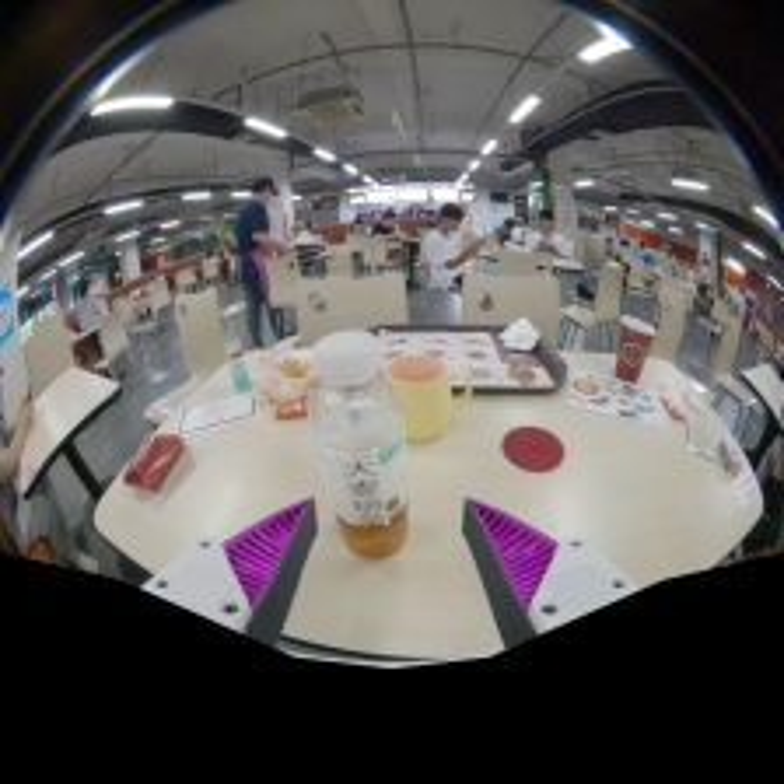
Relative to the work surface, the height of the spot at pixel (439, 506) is 0.0 cm.
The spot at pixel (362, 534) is 4.7 cm above the work surface.
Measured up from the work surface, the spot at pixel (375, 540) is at 3.7 cm.
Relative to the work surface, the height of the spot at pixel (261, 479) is 0.0 cm.
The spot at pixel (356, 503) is 9.3 cm above the work surface.
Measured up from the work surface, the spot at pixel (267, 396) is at 2.3 cm.
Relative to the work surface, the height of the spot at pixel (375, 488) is 10.9 cm.
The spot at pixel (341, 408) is 17.1 cm above the work surface.
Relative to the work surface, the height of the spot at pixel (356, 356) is 20.0 cm.
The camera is 27.2 cm above the work surface.
